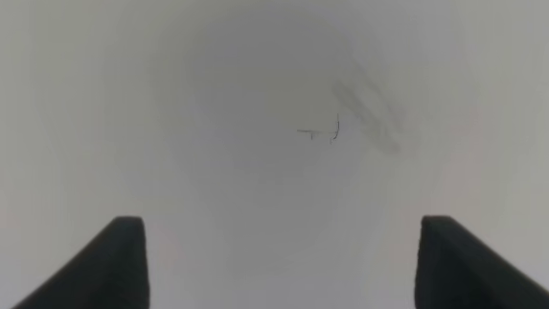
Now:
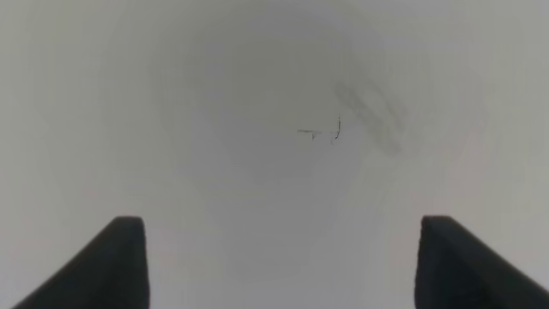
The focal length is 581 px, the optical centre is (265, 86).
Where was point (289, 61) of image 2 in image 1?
[288, 62]
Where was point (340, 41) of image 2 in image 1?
[339, 42]
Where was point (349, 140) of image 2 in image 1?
[347, 141]
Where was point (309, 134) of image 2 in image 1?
[308, 135]
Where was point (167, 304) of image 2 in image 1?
[166, 304]
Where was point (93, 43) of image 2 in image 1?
[92, 43]
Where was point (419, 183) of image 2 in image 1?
[417, 184]
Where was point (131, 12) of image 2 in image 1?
[131, 12]
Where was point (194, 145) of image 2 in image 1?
[193, 145]
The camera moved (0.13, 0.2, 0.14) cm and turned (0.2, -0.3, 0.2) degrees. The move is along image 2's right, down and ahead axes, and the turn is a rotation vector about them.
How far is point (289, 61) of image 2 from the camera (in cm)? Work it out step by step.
Same point in image 1: (288, 62)
Lens distortion: small
Without the rotation = (288, 62) rotated by (-0.2, 0.3, -0.2) degrees = (291, 64)
Parallax in y = 64 − 61 = 3 px, too small to triangulate
Depth ≈ 43.1 cm
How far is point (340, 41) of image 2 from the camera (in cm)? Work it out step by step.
Same point in image 1: (339, 42)
Lens distortion: small
Without the rotation = (339, 42) rotated by (-0.2, 0.3, -0.2) degrees = (342, 44)
Parallax in y = 44 − 41 = 3 px, too small to triangulate
Depth ≈ 44.0 cm
